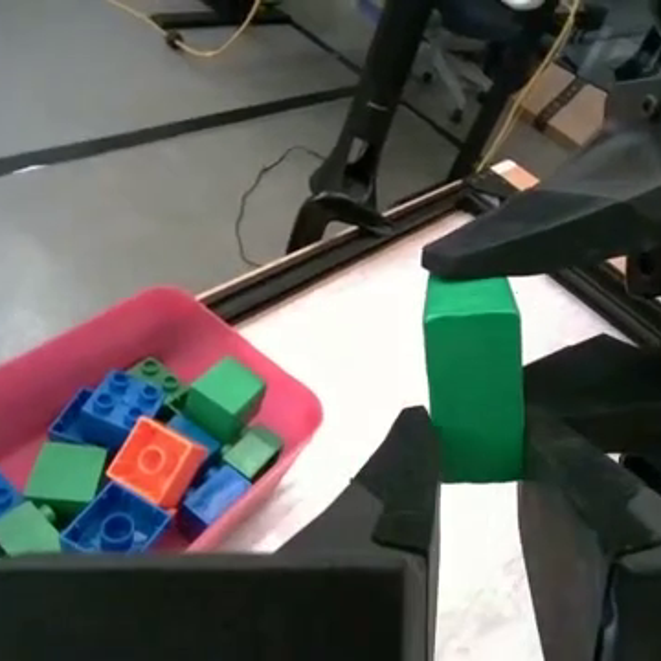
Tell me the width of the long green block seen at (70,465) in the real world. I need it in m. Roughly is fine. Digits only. 0.03
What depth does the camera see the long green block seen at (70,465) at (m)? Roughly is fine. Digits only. 0.28
